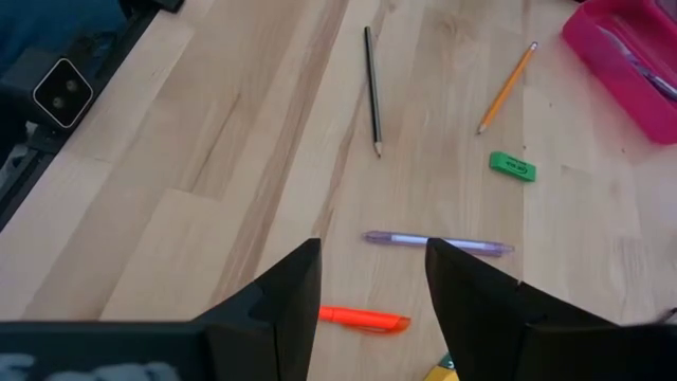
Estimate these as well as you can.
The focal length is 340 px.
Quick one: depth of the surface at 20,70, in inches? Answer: 9.7
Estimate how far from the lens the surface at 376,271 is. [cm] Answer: 29.1
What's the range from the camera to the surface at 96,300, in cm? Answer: 24.3
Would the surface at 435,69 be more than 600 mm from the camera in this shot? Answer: No
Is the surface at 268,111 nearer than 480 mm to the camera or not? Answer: Yes
